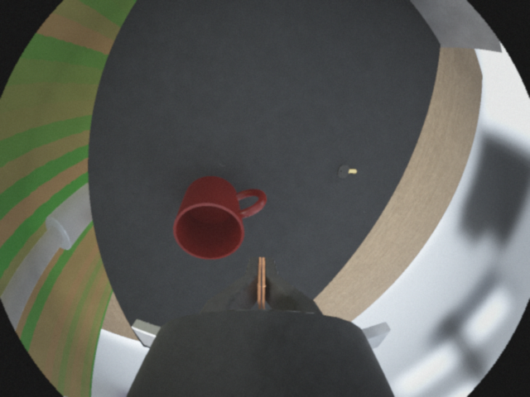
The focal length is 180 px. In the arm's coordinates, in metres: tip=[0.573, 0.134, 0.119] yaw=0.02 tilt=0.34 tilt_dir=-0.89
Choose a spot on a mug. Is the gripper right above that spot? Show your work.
Mug: pixel (211, 222)
Going straight down, the gripper lands at: (238, 179)
Offset right in the image ≈ -0.048 m
Offset up in the image ≈ -0.068 m
Image right, in the arm's axes = (cos(yaw), sin(yaw)) = (cos(0.02), sin(0.02)) = (1.000, 0.020)
Image up, in the arm's axes = (-sin(yaw), cos(yaw)) = (-0.020, 1.000)
Move = offset right × image right + offset up × image up = -0.048 × (1.000, 0.020) + (-0.068) × (-0.020, 1.000) = (-0.047, -0.069) m
Goal = tip + move = (0.573, 0.134) + (-0.047, -0.069) = (0.526, 0.065) m
Length of the move = √((-0.047)² + (-0.069)²) = 0.083 m
Lined up (within 0.02 m)? 0.083 ≥ 0.02, so no
